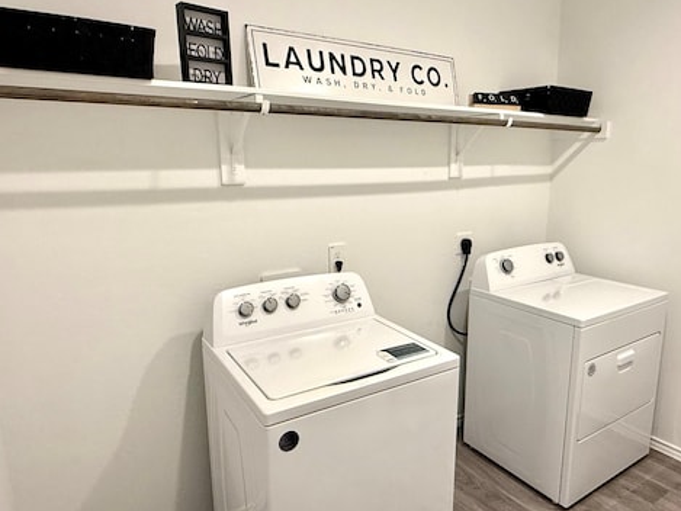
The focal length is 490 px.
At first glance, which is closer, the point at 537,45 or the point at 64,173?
the point at 64,173

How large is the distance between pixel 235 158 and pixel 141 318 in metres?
0.60

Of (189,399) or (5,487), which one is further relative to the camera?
(189,399)

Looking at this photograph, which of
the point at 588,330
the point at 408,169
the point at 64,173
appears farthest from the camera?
the point at 408,169

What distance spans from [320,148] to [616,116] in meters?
1.47

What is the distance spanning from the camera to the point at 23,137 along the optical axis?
55.4 inches

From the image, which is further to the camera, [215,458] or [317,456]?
[215,458]

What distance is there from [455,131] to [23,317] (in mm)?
1724

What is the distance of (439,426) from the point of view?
1421mm

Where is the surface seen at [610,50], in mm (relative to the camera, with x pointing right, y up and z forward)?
(1286, 977, 2216)

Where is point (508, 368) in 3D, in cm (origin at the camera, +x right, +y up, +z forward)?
(73, -48, 203)

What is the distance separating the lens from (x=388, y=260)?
2077 millimetres

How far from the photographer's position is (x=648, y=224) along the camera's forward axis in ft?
7.04

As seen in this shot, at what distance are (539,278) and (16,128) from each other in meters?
2.06

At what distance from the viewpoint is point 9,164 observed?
4.60 feet

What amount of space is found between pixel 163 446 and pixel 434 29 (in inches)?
75.8

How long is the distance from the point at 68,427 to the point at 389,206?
1.36 metres

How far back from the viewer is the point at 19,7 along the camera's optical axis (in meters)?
1.36

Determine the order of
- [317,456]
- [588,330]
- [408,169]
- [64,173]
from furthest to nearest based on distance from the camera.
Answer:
[408,169] → [588,330] → [64,173] → [317,456]

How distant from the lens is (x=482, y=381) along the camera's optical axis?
86.1 inches

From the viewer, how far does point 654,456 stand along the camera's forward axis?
2172 mm

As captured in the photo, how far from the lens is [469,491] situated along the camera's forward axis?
2.02 metres

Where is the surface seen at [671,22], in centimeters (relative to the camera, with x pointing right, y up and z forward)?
(142, 100, 197)
